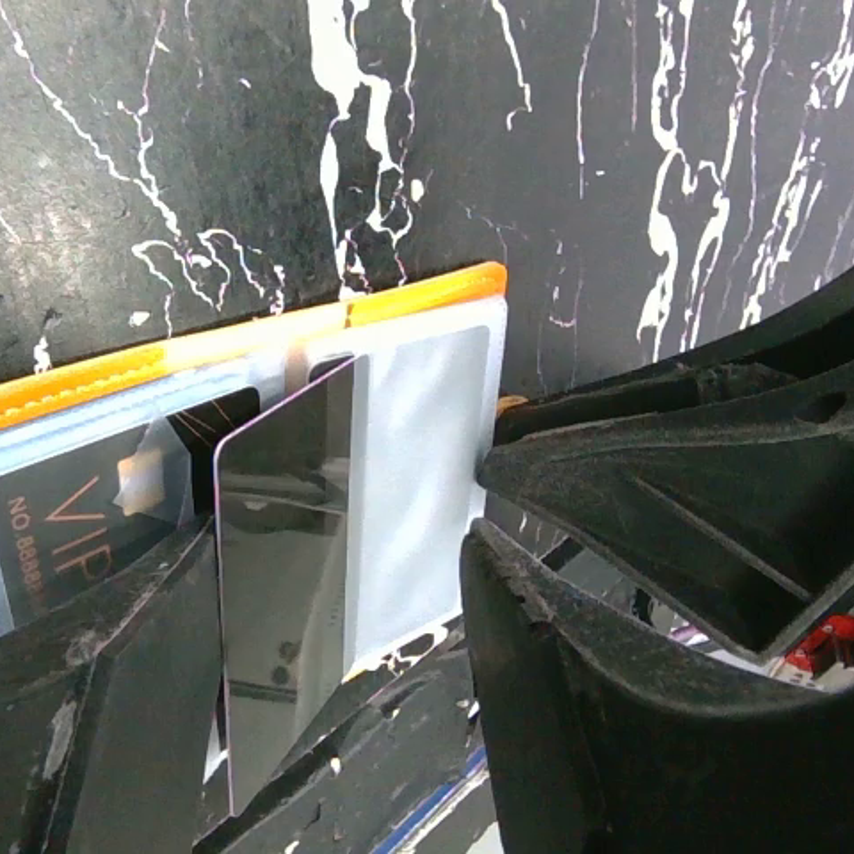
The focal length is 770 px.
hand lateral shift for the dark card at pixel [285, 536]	1.1 cm to the left
